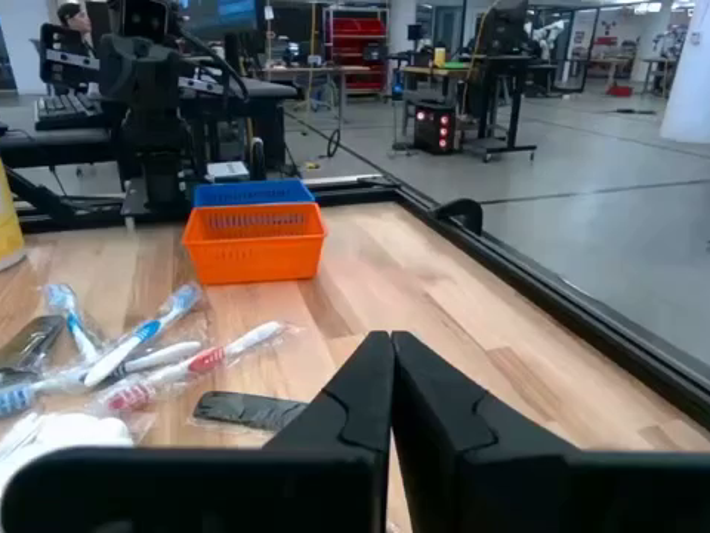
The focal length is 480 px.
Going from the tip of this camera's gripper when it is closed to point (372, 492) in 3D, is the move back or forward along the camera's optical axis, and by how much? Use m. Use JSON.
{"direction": "back", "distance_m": 0.072}

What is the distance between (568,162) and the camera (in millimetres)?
4818

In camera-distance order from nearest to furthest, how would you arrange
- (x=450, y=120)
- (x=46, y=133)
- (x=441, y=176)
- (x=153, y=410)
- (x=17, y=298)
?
1. (x=153, y=410)
2. (x=17, y=298)
3. (x=46, y=133)
4. (x=441, y=176)
5. (x=450, y=120)

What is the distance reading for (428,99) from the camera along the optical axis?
498.5 cm

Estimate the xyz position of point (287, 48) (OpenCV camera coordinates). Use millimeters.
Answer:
(-611, -1977, 4341)

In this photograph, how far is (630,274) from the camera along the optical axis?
2.685 metres

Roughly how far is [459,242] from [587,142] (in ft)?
18.068

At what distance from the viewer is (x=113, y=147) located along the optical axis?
1.067m

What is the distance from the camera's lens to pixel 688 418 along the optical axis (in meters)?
0.353

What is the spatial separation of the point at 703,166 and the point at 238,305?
5581mm

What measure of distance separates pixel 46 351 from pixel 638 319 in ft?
8.036

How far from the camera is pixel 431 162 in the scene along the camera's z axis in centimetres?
484.7

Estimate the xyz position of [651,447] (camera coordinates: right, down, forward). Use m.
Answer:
(0.200, 0.122, 0.325)

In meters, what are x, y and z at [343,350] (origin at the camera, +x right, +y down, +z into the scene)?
(-0.010, 0.073, 0.420)

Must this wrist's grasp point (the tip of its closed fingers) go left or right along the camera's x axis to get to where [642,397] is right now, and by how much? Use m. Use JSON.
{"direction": "right", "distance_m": 0.214}

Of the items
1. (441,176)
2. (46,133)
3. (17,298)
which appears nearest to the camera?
(17,298)

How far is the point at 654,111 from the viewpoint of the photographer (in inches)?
222.44

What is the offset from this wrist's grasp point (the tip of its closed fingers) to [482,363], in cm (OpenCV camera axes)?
(10.0, 6.3, 29.8)

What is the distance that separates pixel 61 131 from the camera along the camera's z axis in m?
1.046

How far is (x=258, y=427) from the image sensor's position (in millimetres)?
333

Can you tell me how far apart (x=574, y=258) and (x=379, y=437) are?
10.126 ft

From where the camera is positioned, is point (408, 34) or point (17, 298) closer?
point (17, 298)

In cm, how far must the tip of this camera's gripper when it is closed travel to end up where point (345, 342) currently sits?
32.7

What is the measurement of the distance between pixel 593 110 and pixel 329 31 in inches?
137.26

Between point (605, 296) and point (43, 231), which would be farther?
point (605, 296)

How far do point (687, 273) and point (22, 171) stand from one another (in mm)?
3110

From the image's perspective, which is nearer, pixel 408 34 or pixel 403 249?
pixel 403 249
